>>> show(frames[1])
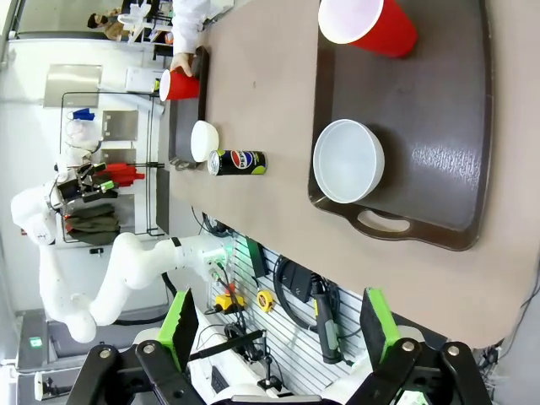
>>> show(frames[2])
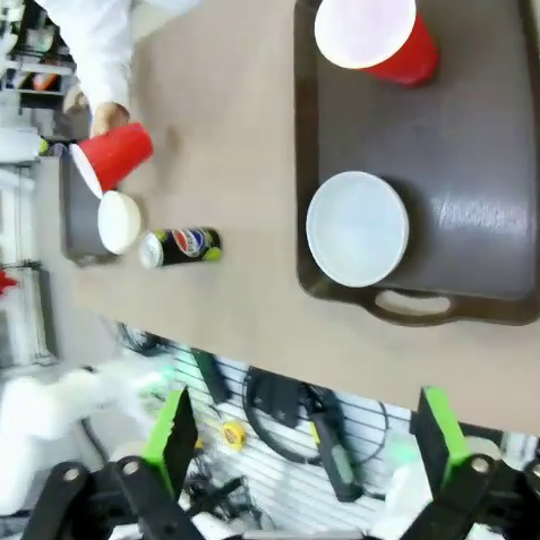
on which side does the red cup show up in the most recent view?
left
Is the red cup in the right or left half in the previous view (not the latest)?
right
